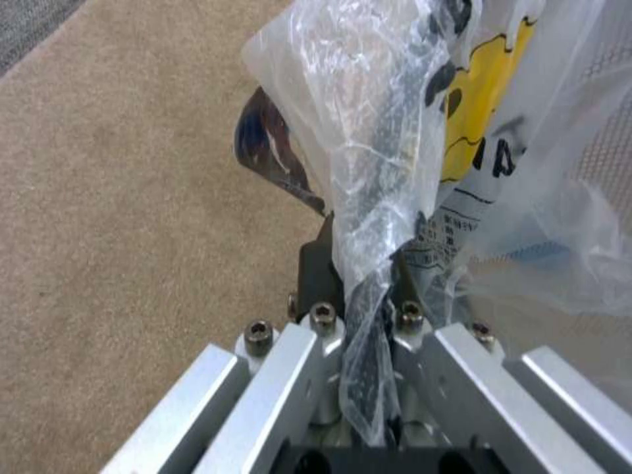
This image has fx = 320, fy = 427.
Given the point at (566, 140) and the point at (320, 272), the farther one from the lens is the point at (566, 140).
Seen from the camera, the point at (542, 99) lies at a depth of six inches.
Seen from the camera, the point at (602, 100) lies at a depth of six inches.
Seen from the camera, the point at (257, 218) lies at a depth of sixteen inches.
Comparing how far the point at (170, 298) and the point at (162, 117) are from the camera, the nearer is the point at (170, 298).
